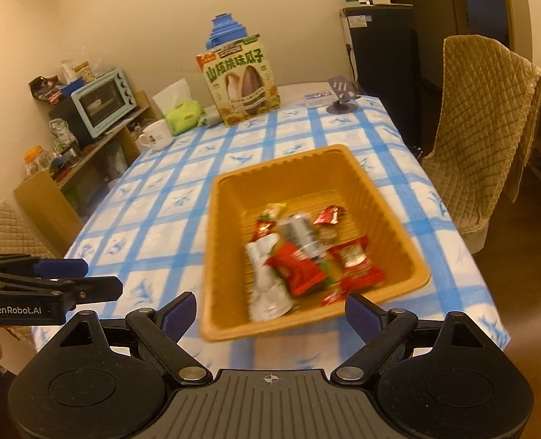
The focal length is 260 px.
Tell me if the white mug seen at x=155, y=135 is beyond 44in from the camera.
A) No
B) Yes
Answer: A
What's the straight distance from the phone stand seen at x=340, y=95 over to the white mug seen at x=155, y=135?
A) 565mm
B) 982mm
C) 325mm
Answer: A
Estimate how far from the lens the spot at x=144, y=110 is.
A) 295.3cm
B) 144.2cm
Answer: B
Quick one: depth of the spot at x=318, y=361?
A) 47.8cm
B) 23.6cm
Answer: B
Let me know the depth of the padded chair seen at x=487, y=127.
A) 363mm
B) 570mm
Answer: B
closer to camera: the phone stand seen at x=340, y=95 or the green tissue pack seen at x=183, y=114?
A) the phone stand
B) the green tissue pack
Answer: A
